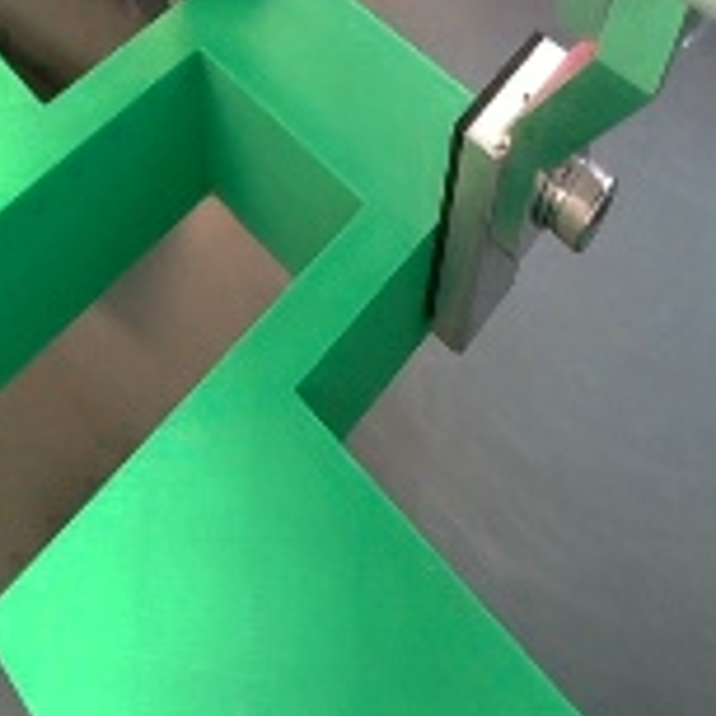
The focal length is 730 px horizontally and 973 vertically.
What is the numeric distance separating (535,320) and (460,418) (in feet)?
0.119

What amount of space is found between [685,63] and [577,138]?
19.3 cm

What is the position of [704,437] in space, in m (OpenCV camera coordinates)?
(0.096, 0.017, 0.212)

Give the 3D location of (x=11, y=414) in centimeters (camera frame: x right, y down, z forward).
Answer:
(-9.8, 1.2, 20.0)

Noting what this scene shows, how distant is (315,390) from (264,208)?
0.157 feet

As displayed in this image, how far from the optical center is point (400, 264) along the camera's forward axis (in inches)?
5.00

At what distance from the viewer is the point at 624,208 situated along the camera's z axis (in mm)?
246

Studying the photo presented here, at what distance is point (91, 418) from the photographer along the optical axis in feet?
0.660

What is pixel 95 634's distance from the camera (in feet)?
0.318

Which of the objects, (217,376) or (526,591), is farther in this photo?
(526,591)

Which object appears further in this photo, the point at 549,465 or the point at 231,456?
the point at 549,465

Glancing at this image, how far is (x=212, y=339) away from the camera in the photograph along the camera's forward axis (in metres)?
0.215

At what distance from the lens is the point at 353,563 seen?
0.342ft

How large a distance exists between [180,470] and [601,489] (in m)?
0.133

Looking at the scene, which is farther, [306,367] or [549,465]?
[549,465]

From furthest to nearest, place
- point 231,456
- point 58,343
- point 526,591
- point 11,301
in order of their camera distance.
point 58,343 > point 526,591 > point 11,301 > point 231,456

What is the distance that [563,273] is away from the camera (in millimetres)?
233

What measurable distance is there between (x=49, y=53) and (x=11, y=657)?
15.9 cm

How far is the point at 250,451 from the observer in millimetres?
110

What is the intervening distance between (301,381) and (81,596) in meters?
0.040

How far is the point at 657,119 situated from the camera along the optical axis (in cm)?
26.4

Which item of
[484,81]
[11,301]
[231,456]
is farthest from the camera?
[484,81]

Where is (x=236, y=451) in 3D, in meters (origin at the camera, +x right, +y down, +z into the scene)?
(-0.018, 0.011, 0.110)
